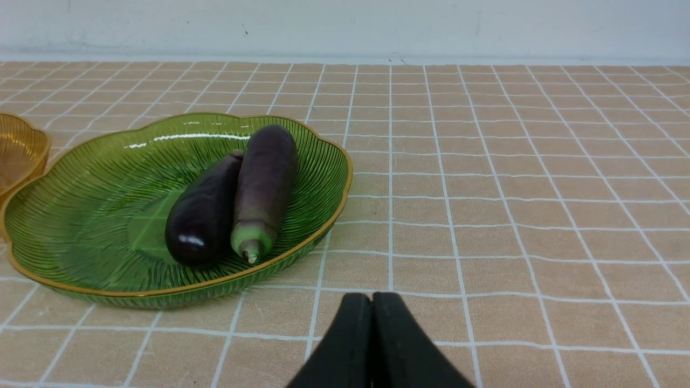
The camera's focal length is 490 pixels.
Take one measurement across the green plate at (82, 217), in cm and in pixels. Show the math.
Actual size ≈ 24.3 cm
Edge pixels: (8, 258), (351, 164)
Apparent size = sqrt((351 - 8)^2 + (258 - 164)^2) = 356 px
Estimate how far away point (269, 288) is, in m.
0.34
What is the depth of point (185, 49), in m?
0.77
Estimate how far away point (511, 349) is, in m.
0.29
